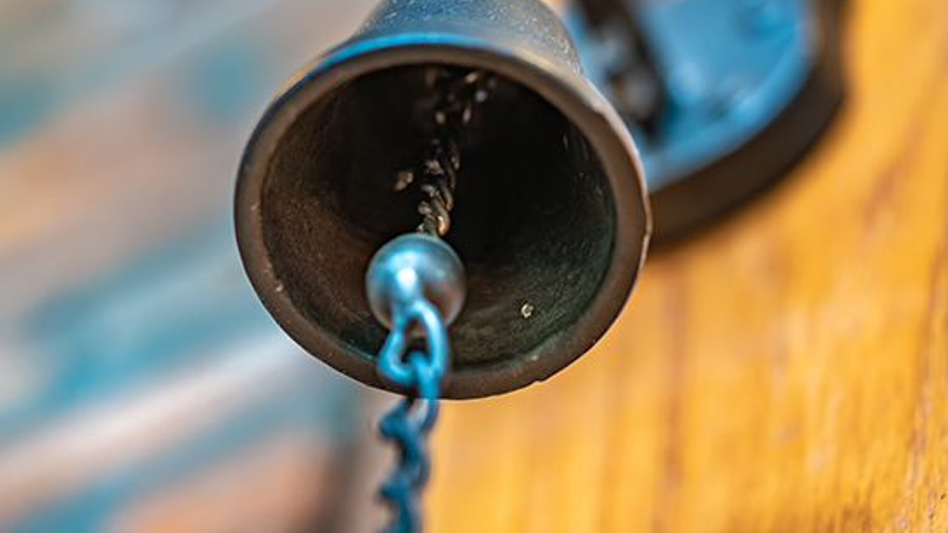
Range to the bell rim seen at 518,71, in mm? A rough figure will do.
264

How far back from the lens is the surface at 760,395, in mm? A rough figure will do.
389

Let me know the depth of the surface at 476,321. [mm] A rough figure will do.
289

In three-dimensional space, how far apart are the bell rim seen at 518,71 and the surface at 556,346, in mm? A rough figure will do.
49

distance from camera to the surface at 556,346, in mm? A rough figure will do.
277

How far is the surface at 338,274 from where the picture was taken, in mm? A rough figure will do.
291

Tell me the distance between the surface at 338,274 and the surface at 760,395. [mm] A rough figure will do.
145

